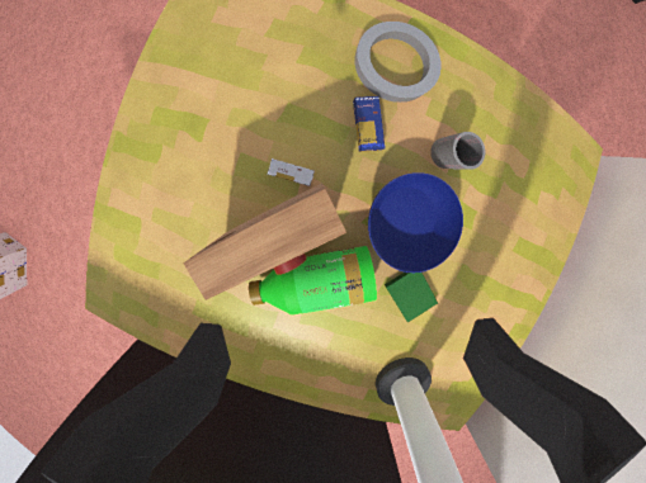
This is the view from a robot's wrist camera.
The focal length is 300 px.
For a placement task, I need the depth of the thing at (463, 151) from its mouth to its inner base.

5.9 centimeters

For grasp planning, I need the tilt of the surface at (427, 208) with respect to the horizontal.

2°

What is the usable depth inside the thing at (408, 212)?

4.2 centimeters

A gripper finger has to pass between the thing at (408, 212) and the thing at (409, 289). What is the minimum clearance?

1.6 centimeters

